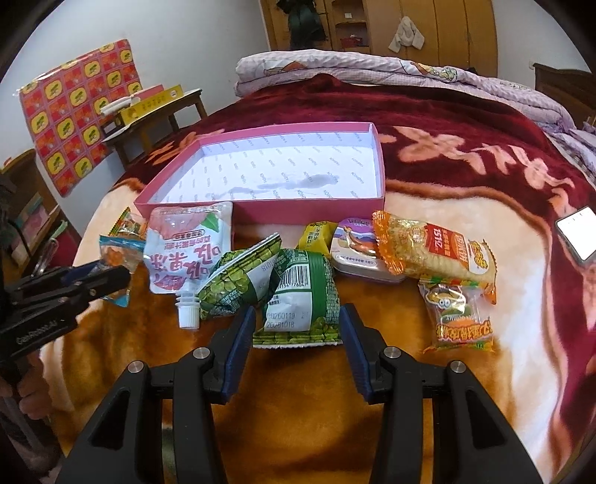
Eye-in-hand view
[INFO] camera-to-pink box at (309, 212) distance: 181 millimeters.
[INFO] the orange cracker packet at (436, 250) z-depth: 126 millimeters.
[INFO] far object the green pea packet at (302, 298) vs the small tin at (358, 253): The small tin.
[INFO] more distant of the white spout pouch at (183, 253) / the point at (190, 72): The point at (190, 72).
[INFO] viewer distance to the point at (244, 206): 188 millimeters.
